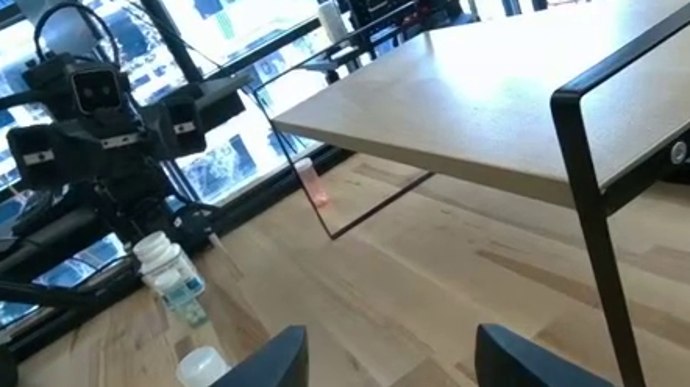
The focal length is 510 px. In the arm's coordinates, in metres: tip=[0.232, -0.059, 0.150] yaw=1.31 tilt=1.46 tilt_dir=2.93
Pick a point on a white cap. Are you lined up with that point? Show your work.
White cap: pixel (205, 367)
Going straight down, the gripper lands: below the picture
Error right in the picture ≈ -0.169 m
Error up in the picture ≈ 0.188 m
Picture right, in the arm's axes = (cos(yaw), sin(yaw)) = (cos(1.31), sin(1.31)) = (0.258, 0.966)
Picture up, in the arm's axes = (-sin(yaw), cos(yaw)) = (-0.966, 0.258)
Move = error right × picture right + error up × picture up = -0.169 × (0.258, 0.966) + 0.188 × (-0.966, 0.258) = (-0.225, -0.115) m
Goal = tip + move = (0.232, -0.059) + (-0.225, -0.115) = (0.007, -0.174) m
Length of the move = √((-0.225)² + (-0.115)²) = 0.253 m
Lined up (within 0.02 m)? 0.253 ≥ 0.02, so no
